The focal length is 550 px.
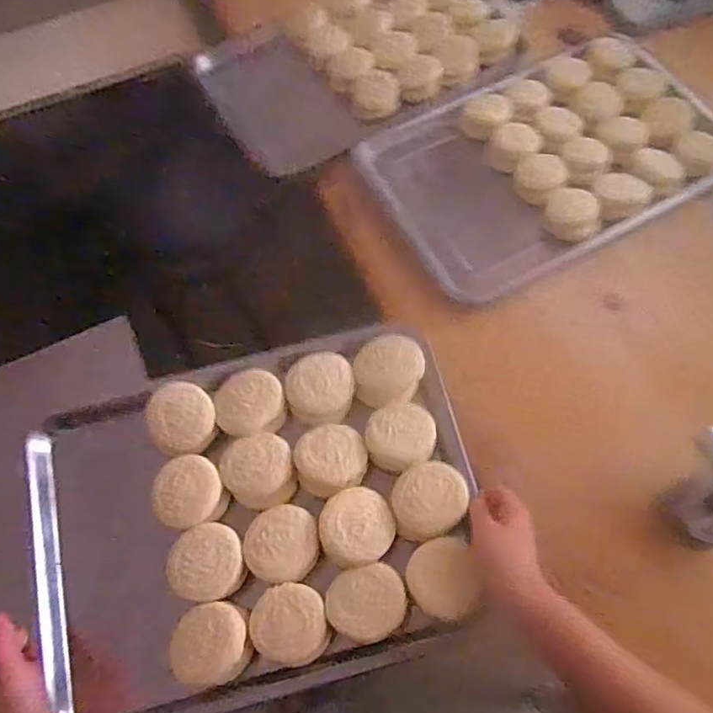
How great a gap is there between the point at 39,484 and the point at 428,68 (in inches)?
31.27

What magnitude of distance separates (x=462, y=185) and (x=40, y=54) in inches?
39.31

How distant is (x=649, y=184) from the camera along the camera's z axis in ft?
2.449

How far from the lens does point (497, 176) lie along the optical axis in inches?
31.70

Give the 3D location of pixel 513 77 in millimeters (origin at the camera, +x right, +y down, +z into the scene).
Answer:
(244, -417, 903)

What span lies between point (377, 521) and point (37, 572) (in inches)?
12.91

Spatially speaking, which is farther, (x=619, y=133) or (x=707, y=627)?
(x=619, y=133)

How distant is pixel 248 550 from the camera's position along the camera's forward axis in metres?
0.502

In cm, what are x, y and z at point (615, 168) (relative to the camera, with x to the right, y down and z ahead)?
(35.3, -25.0, 76.7)

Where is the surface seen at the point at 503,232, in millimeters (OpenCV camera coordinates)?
(199, -162, 761)

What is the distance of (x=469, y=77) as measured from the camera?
91.7 cm

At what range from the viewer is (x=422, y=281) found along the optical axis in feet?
2.498

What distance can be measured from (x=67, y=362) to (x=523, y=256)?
630mm

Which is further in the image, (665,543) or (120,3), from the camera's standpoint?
(120,3)

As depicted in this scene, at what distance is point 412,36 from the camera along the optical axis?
93.4 centimetres

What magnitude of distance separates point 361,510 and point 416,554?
0.212 ft

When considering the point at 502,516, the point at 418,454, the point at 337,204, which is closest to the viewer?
the point at 502,516

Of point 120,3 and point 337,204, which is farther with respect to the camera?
point 120,3

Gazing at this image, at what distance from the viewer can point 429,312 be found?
75.6cm

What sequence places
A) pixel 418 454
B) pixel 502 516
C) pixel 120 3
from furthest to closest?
pixel 120 3 → pixel 418 454 → pixel 502 516

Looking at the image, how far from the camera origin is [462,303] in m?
0.747

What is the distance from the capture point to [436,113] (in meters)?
0.892

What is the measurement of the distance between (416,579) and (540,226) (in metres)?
0.503
